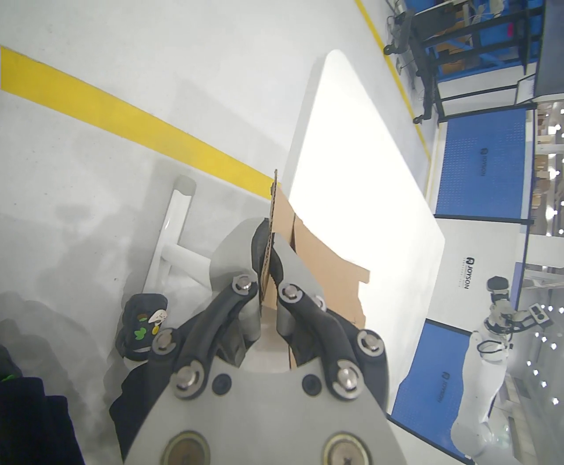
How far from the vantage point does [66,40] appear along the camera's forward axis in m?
0.46

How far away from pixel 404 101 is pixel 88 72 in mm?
2544

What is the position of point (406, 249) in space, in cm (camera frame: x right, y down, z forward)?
(32.0, 3.0, 48.1)

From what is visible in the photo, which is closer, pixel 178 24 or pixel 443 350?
pixel 178 24

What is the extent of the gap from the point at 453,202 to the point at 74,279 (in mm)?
3880

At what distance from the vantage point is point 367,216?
0.29 meters

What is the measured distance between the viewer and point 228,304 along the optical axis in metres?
0.08

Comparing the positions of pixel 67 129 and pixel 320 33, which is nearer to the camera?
pixel 67 129

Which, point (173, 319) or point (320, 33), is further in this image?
point (320, 33)

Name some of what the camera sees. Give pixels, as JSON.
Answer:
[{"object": "carton", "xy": [325, 272]}]

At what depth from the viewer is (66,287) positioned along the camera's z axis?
0.52 meters

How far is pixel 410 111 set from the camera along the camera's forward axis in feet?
7.12

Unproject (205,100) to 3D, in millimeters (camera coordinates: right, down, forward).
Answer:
(-224, -478, 725)

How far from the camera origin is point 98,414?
0.58 metres

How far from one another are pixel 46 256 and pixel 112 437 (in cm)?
61.2

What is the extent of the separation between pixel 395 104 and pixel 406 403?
11.792 ft

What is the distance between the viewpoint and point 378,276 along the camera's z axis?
367 mm

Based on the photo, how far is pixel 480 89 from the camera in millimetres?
2333
